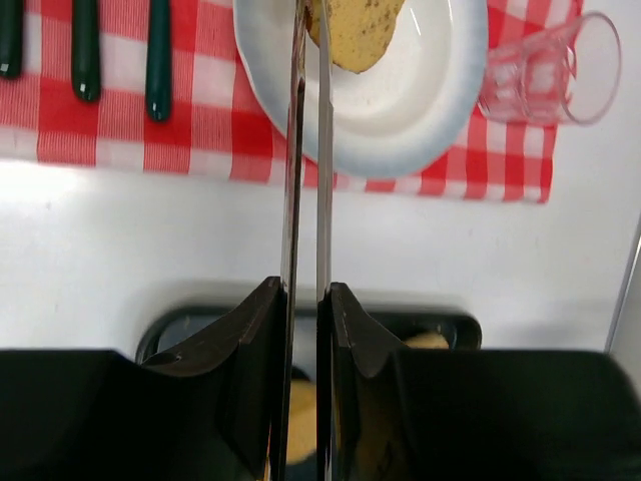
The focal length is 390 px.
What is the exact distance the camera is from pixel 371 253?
35.7cm

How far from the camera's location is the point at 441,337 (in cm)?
40.2

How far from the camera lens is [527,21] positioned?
1.241ft

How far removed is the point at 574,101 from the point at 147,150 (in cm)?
33.9

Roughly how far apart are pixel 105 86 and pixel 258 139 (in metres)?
0.098

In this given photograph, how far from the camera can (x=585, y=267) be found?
20.95 inches

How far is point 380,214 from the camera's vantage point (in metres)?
0.352

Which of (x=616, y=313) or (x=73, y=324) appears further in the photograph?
(x=616, y=313)

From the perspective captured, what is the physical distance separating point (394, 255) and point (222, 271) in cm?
16.1

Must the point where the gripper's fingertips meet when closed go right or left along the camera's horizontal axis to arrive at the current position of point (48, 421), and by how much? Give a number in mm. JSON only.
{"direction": "left", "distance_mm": 16}

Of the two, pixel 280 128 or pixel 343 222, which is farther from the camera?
pixel 343 222

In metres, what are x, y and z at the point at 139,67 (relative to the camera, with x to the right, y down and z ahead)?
(-0.112, -0.109, 0.241)

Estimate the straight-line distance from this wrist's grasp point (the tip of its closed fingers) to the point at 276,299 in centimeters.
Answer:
2.0

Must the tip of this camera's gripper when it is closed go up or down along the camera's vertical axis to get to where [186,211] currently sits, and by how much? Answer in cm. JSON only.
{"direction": "up", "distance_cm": 3.9}

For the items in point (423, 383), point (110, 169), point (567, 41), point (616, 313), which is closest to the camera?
point (423, 383)

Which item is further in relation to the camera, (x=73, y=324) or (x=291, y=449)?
(x=291, y=449)

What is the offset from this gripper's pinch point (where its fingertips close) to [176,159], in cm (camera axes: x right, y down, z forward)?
(-8.6, -7.1, 10.3)

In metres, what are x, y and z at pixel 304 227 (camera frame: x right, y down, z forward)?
(-0.013, -0.013, 0.318)

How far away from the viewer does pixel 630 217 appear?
0.563 m

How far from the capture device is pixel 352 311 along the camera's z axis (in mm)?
109

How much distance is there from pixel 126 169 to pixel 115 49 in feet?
0.234

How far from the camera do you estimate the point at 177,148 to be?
252 mm

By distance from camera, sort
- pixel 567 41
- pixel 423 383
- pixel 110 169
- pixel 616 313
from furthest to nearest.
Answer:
pixel 616 313 → pixel 567 41 → pixel 110 169 → pixel 423 383

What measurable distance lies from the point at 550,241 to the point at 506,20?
0.260 metres

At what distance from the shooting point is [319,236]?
318mm

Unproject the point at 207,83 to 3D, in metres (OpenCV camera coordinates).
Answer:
(-0.075, -0.107, 0.260)

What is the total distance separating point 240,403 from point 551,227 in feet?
1.631
